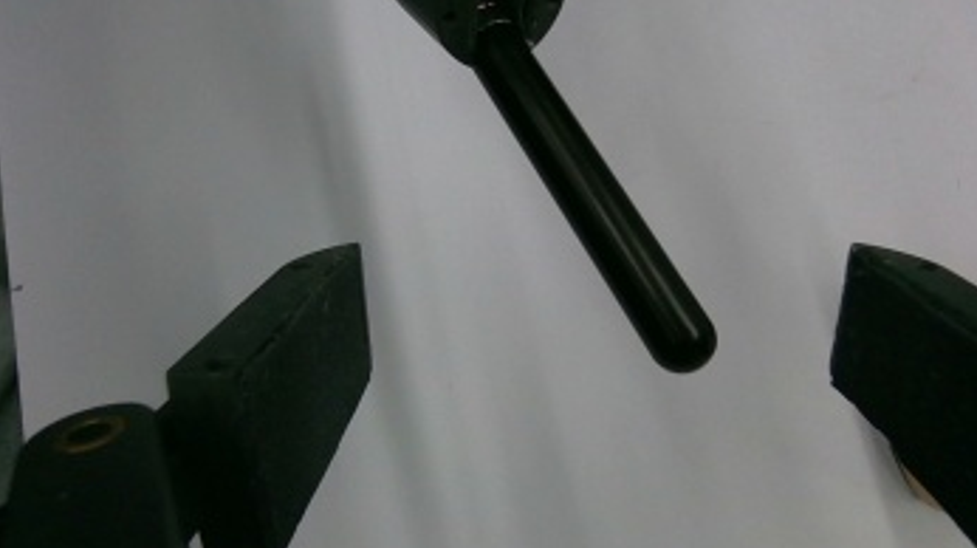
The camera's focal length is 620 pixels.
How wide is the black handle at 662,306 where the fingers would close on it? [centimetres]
I'd put it at 1.1 cm.

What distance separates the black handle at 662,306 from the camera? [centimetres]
Around 10.5 cm.

